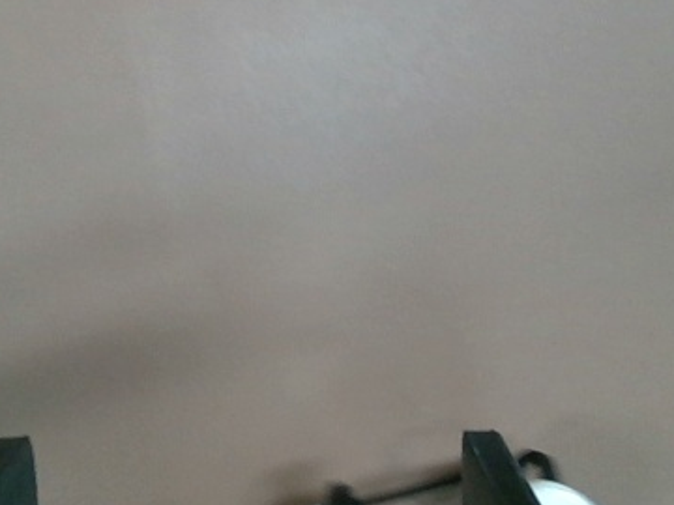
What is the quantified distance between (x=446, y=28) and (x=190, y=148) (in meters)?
0.230

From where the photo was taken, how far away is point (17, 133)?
543 mm

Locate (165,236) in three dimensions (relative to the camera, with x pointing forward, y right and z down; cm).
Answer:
(57.4, -13.7, -1.3)

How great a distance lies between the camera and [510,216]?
0.617 meters

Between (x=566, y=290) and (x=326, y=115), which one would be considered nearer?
(x=326, y=115)

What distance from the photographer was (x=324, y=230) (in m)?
0.594

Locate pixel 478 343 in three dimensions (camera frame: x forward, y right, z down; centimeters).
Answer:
(63.1, 11.9, 7.6)

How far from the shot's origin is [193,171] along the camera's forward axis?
569 millimetres

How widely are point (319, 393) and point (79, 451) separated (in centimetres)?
20.0

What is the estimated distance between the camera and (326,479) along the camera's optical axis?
24.75 inches

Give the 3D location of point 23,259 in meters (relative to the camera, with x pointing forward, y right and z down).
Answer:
(0.560, -0.247, 0.005)

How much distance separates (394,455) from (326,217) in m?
0.212

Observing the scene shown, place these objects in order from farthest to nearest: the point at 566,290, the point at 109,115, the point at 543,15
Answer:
the point at 566,290, the point at 543,15, the point at 109,115

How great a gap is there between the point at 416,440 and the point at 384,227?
18.5 centimetres

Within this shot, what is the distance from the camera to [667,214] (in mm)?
639

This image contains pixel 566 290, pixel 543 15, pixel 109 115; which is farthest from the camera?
pixel 566 290

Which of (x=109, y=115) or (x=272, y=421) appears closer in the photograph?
(x=109, y=115)

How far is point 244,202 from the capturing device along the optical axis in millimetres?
580

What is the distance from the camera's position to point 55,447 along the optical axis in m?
0.588

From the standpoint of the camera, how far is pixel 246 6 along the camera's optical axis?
554 mm

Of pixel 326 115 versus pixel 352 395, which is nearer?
pixel 326 115

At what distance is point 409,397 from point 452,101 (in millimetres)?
250

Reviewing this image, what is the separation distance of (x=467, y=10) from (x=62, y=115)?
335 mm
